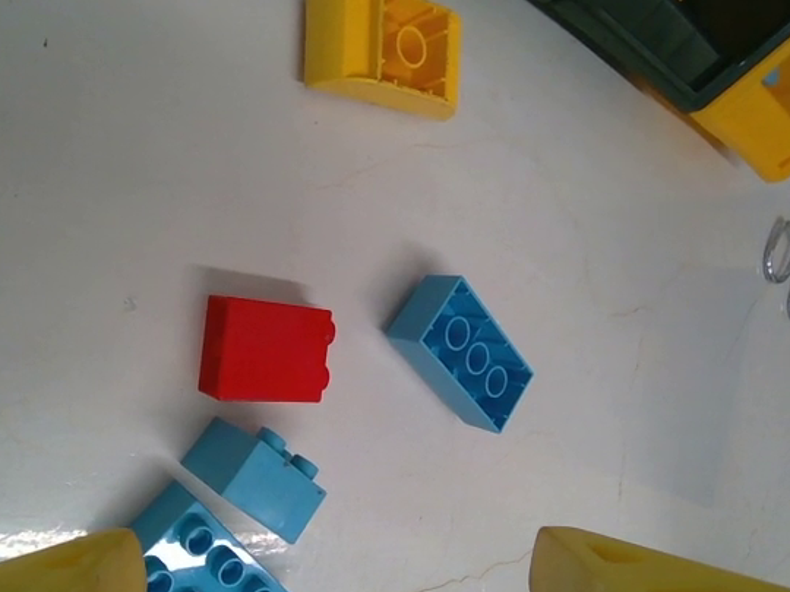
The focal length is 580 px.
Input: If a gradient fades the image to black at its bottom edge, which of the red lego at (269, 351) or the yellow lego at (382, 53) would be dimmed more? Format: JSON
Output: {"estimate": "the red lego"}
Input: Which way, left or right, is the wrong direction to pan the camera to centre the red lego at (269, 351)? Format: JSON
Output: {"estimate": "right"}
